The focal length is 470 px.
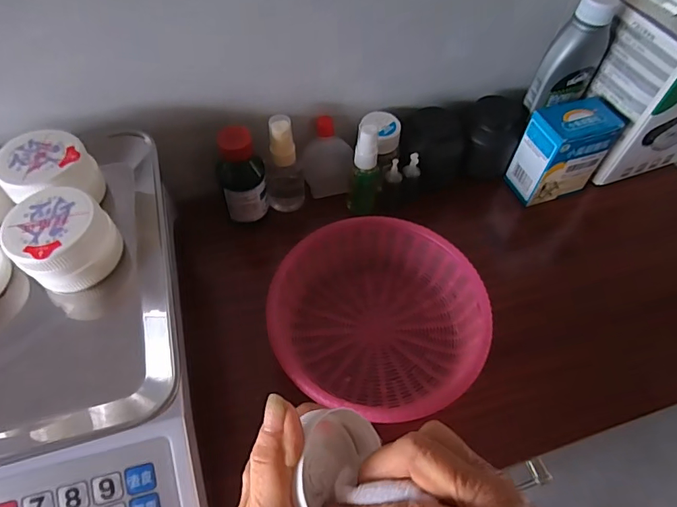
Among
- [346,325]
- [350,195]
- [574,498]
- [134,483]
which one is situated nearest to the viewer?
[134,483]

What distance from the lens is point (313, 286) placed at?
421 millimetres

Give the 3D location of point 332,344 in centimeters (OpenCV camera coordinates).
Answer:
(-0.5, 7.6, 39.1)

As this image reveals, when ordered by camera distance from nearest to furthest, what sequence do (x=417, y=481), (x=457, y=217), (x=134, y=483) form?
(x=417, y=481), (x=134, y=483), (x=457, y=217)

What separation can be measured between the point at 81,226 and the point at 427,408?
9.93 inches

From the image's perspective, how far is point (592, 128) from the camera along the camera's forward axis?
0.423 metres

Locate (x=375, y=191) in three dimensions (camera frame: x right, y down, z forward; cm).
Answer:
(3.6, -6.1, 45.9)

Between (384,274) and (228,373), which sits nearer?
(384,274)

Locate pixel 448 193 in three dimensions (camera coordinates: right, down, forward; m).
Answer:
(0.116, -0.063, 0.496)

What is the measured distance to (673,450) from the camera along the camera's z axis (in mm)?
1268

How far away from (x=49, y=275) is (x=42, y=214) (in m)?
0.038

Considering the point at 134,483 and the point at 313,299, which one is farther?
the point at 313,299

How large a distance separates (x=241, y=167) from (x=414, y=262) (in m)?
0.176

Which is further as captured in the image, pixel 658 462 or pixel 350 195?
pixel 658 462

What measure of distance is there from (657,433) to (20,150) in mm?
1577

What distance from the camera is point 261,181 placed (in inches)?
16.69

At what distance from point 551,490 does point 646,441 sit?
0.294m

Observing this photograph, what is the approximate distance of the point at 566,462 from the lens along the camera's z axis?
1.280 m

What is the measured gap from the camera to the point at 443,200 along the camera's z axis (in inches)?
19.70

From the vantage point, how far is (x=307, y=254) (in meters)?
0.401

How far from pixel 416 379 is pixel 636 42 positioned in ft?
1.153

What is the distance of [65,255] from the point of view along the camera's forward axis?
11.05 inches

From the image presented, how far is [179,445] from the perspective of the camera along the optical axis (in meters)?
0.278
